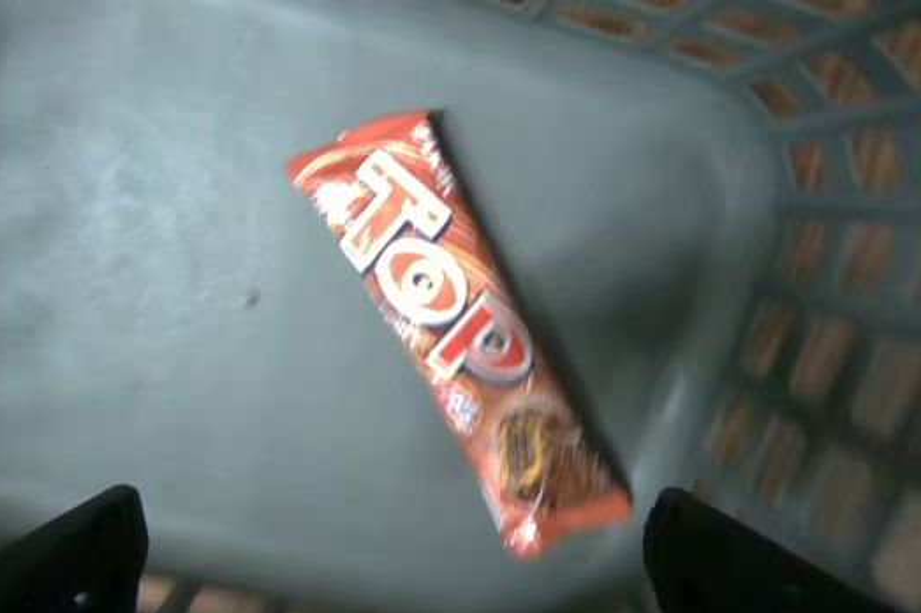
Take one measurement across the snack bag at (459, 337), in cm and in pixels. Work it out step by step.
Real size ≈ 17.1 cm
Edge pixels: (351, 130), (562, 535)
Size in the image = sqrt((562 - 351)^2 + (535 - 130)^2) = 457 px
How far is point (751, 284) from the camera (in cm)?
20.8
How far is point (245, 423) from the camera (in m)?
0.22
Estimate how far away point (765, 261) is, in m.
0.20
